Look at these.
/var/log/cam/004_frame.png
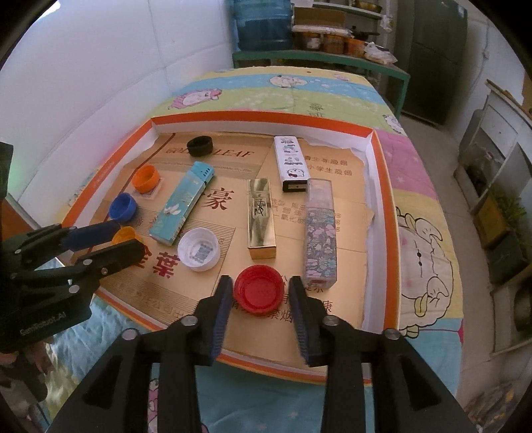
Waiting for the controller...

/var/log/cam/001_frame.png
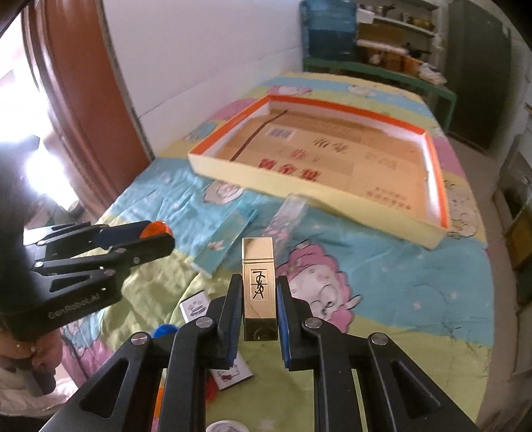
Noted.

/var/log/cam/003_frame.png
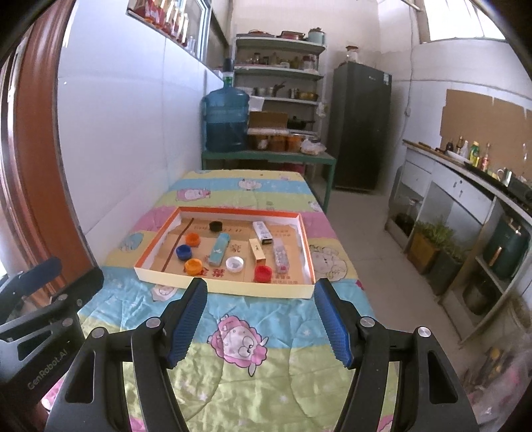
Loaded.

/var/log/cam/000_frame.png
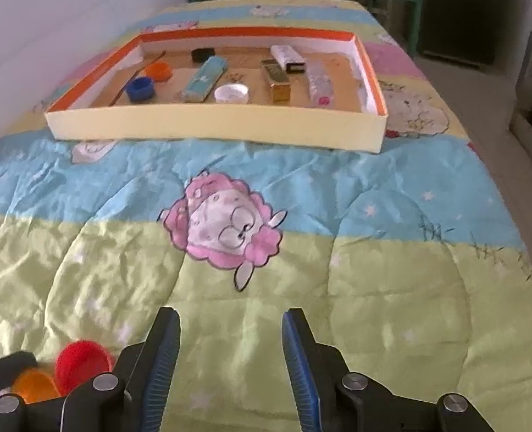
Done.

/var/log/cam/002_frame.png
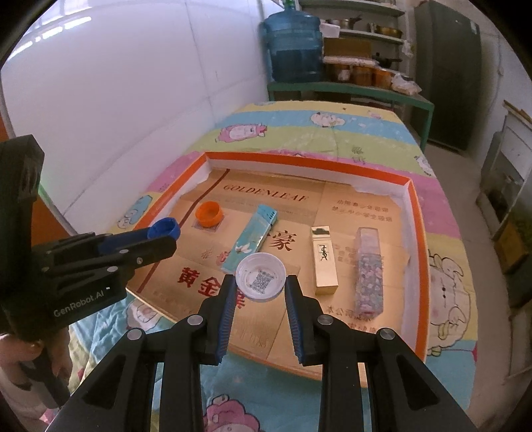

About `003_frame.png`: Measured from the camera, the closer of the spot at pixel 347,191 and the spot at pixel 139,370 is the spot at pixel 139,370.
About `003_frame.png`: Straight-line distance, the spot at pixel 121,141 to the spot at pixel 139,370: 51 cm.
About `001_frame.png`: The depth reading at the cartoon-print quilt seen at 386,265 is 16 cm.
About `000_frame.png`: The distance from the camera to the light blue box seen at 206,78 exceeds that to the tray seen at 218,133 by 6 cm.
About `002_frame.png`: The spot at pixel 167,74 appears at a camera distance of 31 cm.
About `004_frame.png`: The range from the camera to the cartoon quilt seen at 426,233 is 15 cm.
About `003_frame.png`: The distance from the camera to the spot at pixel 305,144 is 118 cm.
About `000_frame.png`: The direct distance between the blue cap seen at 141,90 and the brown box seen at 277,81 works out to 14 cm.
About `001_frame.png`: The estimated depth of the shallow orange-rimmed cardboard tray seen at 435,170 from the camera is 21 cm.
